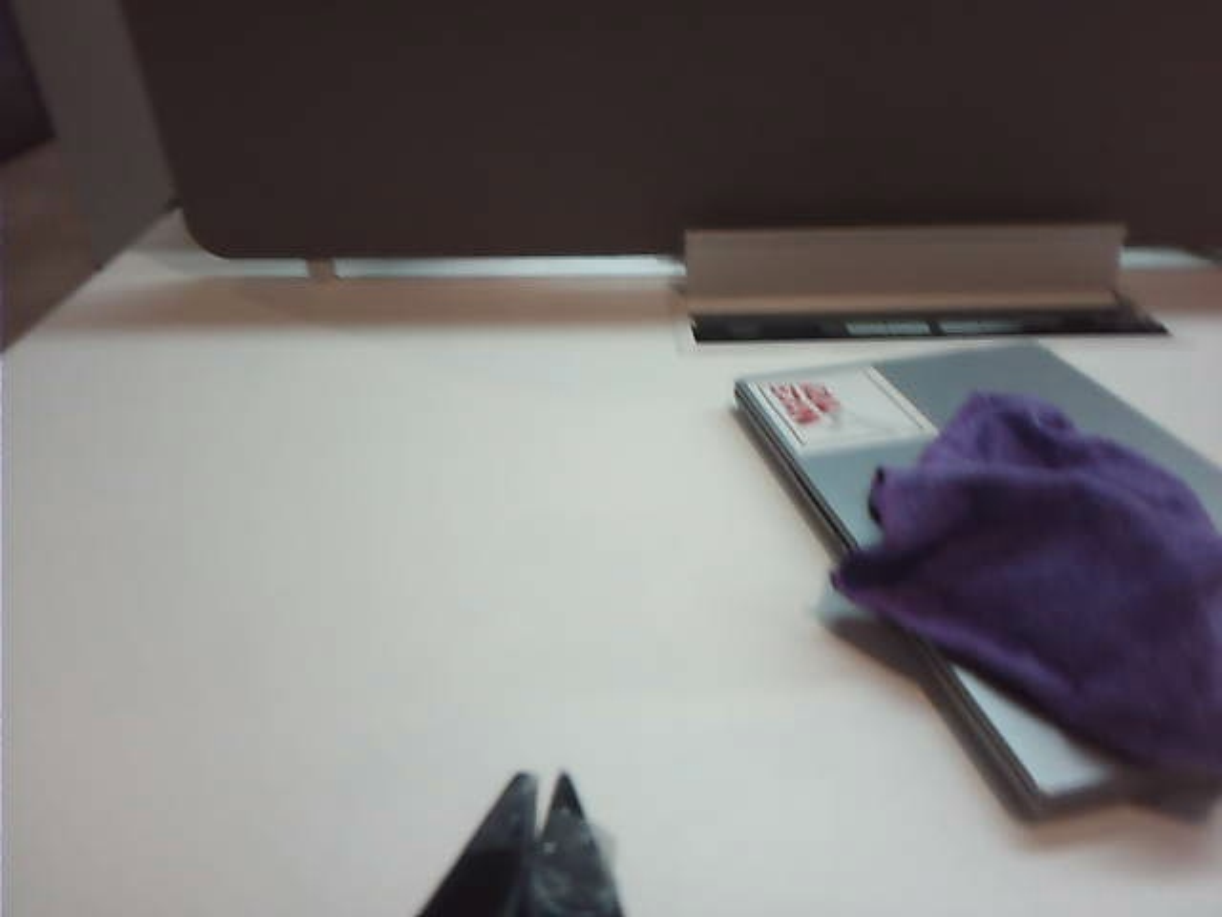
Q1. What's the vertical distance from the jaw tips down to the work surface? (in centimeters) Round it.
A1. The tips are 21 cm up.

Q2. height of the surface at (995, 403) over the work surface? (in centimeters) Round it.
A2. Its height is 4 cm.

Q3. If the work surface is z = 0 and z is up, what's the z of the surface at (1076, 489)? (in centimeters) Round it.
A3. It's 8 cm up.

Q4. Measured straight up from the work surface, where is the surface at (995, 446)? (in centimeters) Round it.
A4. Its height is 3 cm.

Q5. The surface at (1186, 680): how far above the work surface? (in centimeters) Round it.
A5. It's 5 cm up.

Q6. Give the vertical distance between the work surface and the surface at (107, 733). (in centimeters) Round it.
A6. Its height is 0 cm.

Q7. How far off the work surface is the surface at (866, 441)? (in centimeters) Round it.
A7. Its height is 2 cm.

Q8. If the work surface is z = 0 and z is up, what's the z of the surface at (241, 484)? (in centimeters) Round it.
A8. It's 0 cm up.

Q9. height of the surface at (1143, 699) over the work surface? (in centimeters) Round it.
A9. It's 4 cm up.

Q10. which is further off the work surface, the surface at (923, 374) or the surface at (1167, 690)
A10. It's the surface at (1167, 690).

